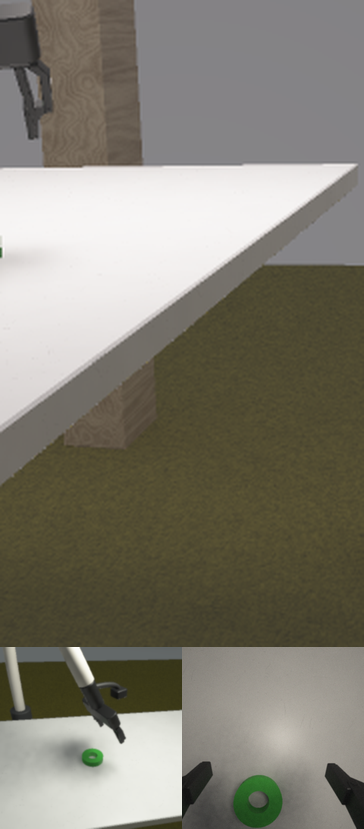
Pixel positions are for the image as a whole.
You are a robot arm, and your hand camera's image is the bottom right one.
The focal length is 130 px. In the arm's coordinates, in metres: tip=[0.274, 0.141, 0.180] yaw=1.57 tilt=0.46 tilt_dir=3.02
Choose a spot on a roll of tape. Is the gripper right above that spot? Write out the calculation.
Roll of tape: at (253, 812)
Where the gripper would land: (266, 760)
Error right in the picture ≈ -0.019 m
Error up in the picture ≈ -0.074 m
Picture right, in the arm's axes = (cos(yaw), sin(yaw)) = (cos(1.57), sin(1.57)) = (0.001, 1.000)
Picture up, in the arm's axes = (-sin(yaw), cos(yaw)) = (-1.000, 0.001)
Move = error right × picture right + error up × picture up = -0.019 × (0.001, 1.000) + (-0.074) × (-1.000, 0.001) = (0.074, -0.019) m
Goal = tip + move = (0.274, 0.141) + (0.074, -0.019) = (0.348, 0.122) m
Distance to move = √(0.074² + (-0.019)²) = 0.076 m
Lined up (within 0.02 m)? 0.076 ≥ 0.02, so no
